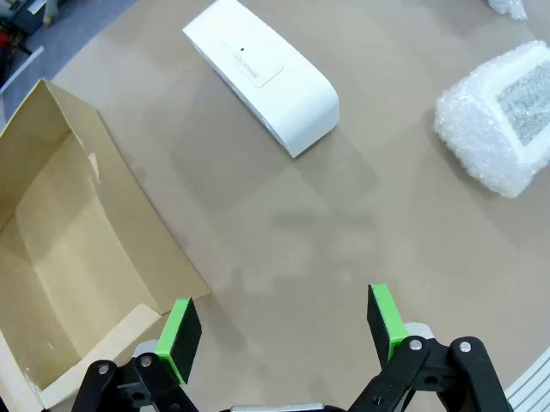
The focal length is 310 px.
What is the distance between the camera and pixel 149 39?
29.5 centimetres

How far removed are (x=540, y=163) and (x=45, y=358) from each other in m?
0.458

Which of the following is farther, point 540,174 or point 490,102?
point 540,174

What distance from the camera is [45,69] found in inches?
59.99

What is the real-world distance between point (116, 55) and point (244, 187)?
0.768ft

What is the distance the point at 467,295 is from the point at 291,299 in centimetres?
14.9

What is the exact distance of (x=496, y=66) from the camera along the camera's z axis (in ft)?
0.572

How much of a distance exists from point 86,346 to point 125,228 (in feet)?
0.593

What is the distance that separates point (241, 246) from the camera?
256 mm

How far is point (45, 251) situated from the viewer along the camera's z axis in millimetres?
287

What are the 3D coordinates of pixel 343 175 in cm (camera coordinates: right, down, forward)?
(5.2, -2.9, 24.9)

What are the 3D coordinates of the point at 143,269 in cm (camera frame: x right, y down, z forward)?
(-8.6, 3.7, 18.4)

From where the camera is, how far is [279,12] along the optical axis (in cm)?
27.3

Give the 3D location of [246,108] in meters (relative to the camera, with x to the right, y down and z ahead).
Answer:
(-0.029, -0.091, 0.267)

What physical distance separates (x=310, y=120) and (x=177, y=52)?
0.188 meters

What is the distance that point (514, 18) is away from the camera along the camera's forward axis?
22.9cm

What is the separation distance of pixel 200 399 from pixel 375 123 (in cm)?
29.3

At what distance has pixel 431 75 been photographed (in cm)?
24.5

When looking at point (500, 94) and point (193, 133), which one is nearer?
point (500, 94)

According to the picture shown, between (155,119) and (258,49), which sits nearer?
(258,49)

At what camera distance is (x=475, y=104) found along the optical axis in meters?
0.169
